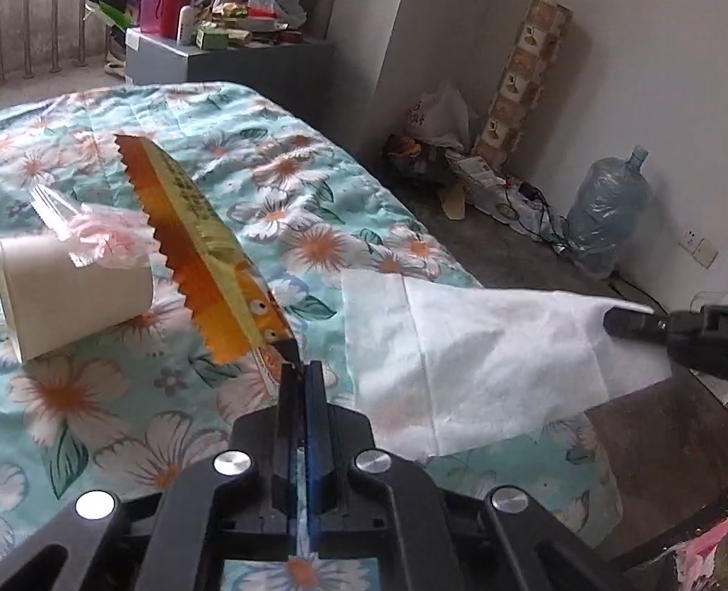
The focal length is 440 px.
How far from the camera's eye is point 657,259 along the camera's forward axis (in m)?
1.480

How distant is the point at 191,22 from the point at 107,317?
1022 millimetres

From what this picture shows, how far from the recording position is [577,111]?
57.08 inches

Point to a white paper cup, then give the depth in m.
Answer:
[73, 293], 0.178 m

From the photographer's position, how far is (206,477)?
0.070 meters

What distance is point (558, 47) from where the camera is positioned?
126.8 cm

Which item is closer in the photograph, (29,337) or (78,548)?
(78,548)

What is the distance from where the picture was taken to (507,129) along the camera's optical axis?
1.484 meters

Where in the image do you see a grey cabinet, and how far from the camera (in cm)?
[208, 60], 89.8 cm

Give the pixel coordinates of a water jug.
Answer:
(606, 208)

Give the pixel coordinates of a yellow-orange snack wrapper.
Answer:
(199, 240)

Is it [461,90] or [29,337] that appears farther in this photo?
[461,90]

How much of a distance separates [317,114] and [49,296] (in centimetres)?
138.9

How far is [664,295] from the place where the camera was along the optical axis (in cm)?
150.5

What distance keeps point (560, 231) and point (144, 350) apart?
154.0 cm

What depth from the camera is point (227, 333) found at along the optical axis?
116 millimetres

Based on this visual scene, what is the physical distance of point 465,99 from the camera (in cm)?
169.6

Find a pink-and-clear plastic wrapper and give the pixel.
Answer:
(102, 236)

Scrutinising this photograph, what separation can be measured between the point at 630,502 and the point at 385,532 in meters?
1.118

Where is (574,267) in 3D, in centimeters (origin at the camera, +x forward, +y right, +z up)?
(146.9, 78.2, 9.3)

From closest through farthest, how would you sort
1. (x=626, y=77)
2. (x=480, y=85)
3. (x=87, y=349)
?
(x=87, y=349), (x=626, y=77), (x=480, y=85)

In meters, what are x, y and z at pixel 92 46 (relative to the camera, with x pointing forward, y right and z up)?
(1.633, -1.338, 1.281)
